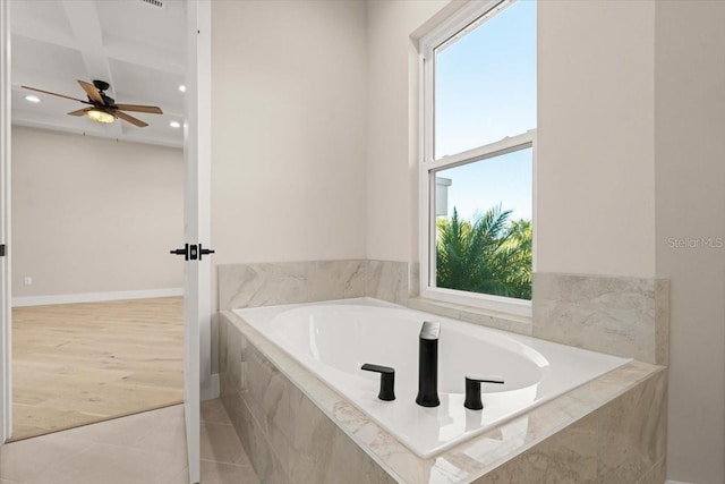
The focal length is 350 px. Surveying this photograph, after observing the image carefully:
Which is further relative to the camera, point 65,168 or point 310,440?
point 65,168

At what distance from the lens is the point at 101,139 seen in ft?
18.0

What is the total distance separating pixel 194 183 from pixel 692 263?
174 centimetres

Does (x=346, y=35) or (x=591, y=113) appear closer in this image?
(x=591, y=113)

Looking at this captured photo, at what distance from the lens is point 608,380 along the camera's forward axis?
104 centimetres

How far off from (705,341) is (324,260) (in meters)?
1.96

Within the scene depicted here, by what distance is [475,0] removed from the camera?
6.12ft

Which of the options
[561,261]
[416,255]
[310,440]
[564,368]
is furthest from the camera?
[416,255]

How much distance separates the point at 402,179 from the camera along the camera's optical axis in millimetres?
2332

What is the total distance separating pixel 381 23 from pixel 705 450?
9.27 feet

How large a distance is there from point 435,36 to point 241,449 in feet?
8.16

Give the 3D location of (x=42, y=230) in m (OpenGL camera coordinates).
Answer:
(-4.57, 0.16, -5.04)

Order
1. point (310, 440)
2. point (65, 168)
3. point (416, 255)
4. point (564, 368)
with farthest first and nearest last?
point (65, 168) → point (416, 255) → point (564, 368) → point (310, 440)

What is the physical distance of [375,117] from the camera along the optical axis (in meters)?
2.61

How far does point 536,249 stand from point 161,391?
2.30 meters

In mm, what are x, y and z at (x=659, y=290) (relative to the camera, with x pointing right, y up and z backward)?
(994, -163, -1179)

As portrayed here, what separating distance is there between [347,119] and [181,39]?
1815 mm

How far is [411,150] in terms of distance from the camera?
2279 millimetres

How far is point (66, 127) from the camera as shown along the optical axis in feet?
16.4

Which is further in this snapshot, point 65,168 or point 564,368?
point 65,168

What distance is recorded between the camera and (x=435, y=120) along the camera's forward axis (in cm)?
228

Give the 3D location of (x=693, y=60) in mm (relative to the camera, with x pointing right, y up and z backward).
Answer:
(1064, 582, -1133)

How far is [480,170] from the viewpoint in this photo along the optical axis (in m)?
1.97
